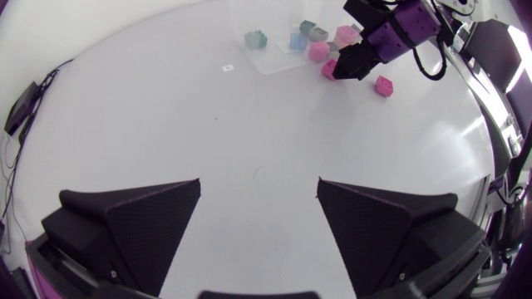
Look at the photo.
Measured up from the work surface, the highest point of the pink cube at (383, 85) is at 21 mm.
